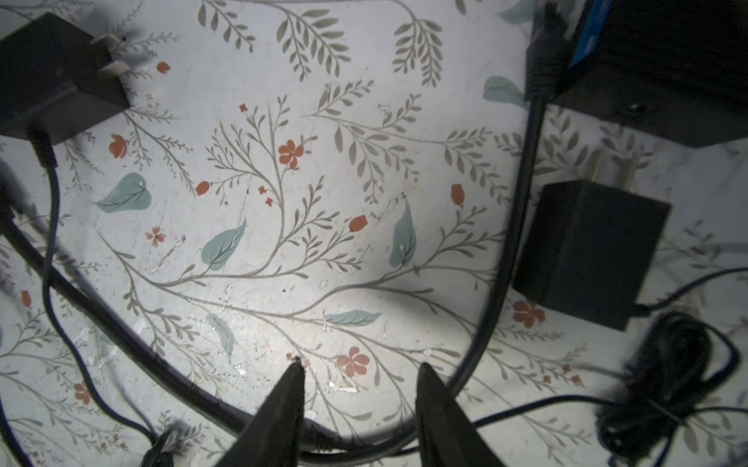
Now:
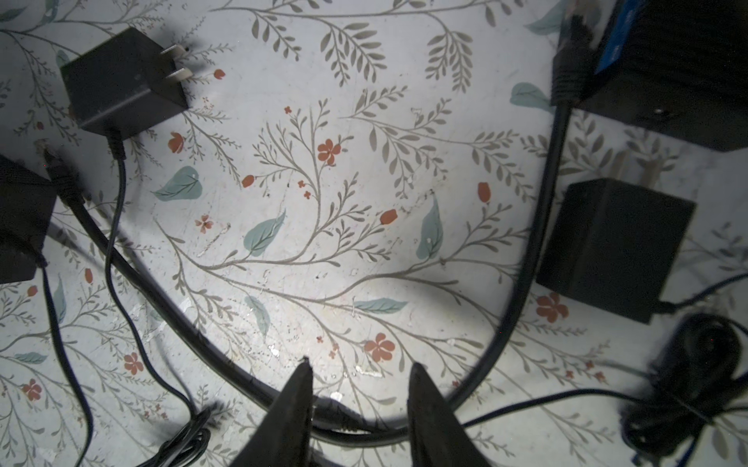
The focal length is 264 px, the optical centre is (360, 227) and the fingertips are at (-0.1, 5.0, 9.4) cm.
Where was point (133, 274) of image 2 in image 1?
[76, 295]
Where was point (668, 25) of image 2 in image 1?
[644, 14]
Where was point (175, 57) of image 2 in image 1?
[110, 47]
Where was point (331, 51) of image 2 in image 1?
[289, 42]
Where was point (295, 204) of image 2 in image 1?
[256, 213]
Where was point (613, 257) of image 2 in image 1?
[589, 263]
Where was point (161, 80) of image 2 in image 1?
[92, 75]
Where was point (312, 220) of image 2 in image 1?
[275, 229]
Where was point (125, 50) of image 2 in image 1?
[43, 40]
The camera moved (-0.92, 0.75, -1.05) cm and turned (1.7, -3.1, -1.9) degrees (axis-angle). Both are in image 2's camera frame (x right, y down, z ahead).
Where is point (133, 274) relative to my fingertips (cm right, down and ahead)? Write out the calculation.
In image 1: (76, 295)
Lens distortion: small
Corrected for the turn = (76, 295) rotated by (-1.7, 3.1, 1.9) degrees = (101, 291)
Shift in x = 101 - 133 = -32 px
Pixels from centre = 101 - 360 = -259 px
Depth = (focal length × move right - pixels from centre × move ahead) / shift = (264 × (-0.92) - (-259) × (-1.05)) / (-32) = (-242.88 - 271.95) / (-32) = -514.83 / (-32) = 16.1 cm
Right of the camera ≈ -13.9 cm
Down from the camera ≈ 2.7 cm
Offset = (right, down, depth) - fingertips = (-13.9, 2.7, 16.1) - (-0.1, 5.0, 9.4) = (-13.8, -2.3, 6.7) cm
Would closing now pinch that exact spot? no
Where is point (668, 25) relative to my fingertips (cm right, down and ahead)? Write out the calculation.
In image 1: (644, 14)
Lens distortion: small
Corrected for the turn = (644, 14) rotated by (-1.7, 3.1, 1.9) degrees = (677, 24)
Shift in x = 677 - 668 = 9 px, too small to triangulate
Depth ≈ 9.8 cm
Right of the camera ≈ 11.5 cm
Down from the camera ≈ -7.1 cm
Offset = (right, down, depth) - fingertips = (11.5, -7.1, 9.8) - (-0.1, 5.0, 9.4) = (11.6, -12.1, 0.4) cm
Would closing now pinch that exact spot? no
